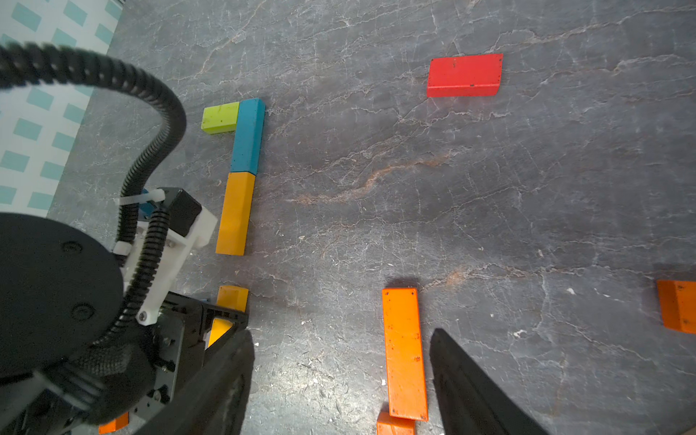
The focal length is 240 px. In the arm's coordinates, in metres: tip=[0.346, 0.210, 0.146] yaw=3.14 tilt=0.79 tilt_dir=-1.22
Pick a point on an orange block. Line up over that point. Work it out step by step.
Orange block: pixel (400, 299)
Spot straight below the gripper: (390, 314)
Error right in the picture: about 0.009 m
Error up in the picture: about 0.011 m
Picture right, in the arm's axes = (cos(yaw), sin(yaw)) = (cos(3.14), sin(3.14)) = (-1.000, 0.002)
Picture up, in the arm's axes = (-sin(yaw), cos(yaw)) = (-0.002, -1.000)
Move = error right * picture right + error up * picture up = 0.009 * (-1.000, 0.002) + 0.011 * (-0.002, -1.000) = (-0.009, -0.011) m
Goal = tip + move = (0.346, 0.210) + (-0.009, -0.011) = (0.337, 0.199) m
Distance to move = sqrt((-0.009)^2 + (-0.011)^2) = 0.014 m
Lined up to begin with (within 0.02 m)? 0.014 < 0.02, so yes
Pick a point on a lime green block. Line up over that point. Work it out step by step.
Lime green block: pixel (218, 115)
Spot straight below the gripper: (390, 314)
Error right in the picture: about -0.212 m
Error up in the picture: about 0.221 m
Picture right, in the arm's axes = (cos(yaw), sin(yaw)) = (cos(3.14), sin(3.14)) = (-1.000, 0.002)
Picture up, in the arm's axes = (-sin(yaw), cos(yaw)) = (-0.002, -1.000)
Move = error right * picture right + error up * picture up = -0.212 * (-1.000, 0.002) + 0.221 * (-0.002, -1.000) = (0.212, -0.221) m
Goal = tip + move = (0.346, 0.210) + (0.212, -0.221) = (0.558, -0.011) m
Distance to move = sqrt(0.212^2 + (-0.221)^2) = 0.306 m
Lined up to begin with (within 0.02 m)? 0.306 >= 0.02, so no
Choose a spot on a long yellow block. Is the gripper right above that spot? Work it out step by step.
Long yellow block: pixel (240, 180)
Spot straight below the gripper: (390, 314)
Error right in the picture: about -0.169 m
Error up in the picture: about 0.132 m
Picture right, in the arm's axes = (cos(yaw), sin(yaw)) = (cos(3.14), sin(3.14)) = (-1.000, 0.002)
Picture up, in the arm's axes = (-sin(yaw), cos(yaw)) = (-0.002, -1.000)
Move = error right * picture right + error up * picture up = -0.169 * (-1.000, 0.002) + 0.132 * (-0.002, -1.000) = (0.169, -0.132) m
Goal = tip + move = (0.346, 0.210) + (0.169, -0.132) = (0.515, 0.078) m
Distance to move = sqrt(0.169^2 + (-0.132)^2) = 0.214 m
Lined up (within 0.02 m)? 0.214 >= 0.02, so no
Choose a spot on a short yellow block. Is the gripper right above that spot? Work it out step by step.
Short yellow block: pixel (233, 296)
Spot straight below the gripper: (390, 314)
Error right in the picture: about -0.168 m
Error up in the picture: about 0.009 m
Picture right, in the arm's axes = (cos(yaw), sin(yaw)) = (cos(3.14), sin(3.14)) = (-1.000, 0.002)
Picture up, in the arm's axes = (-sin(yaw), cos(yaw)) = (-0.002, -1.000)
Move = error right * picture right + error up * picture up = -0.168 * (-1.000, 0.002) + 0.009 * (-0.002, -1.000) = (0.168, -0.009) m
Goal = tip + move = (0.346, 0.210) + (0.168, -0.009) = (0.514, 0.201) m
Distance to move = sqrt(0.168^2 + (-0.009)^2) = 0.168 m
Lined up (within 0.02 m)? 0.168 >= 0.02, so no
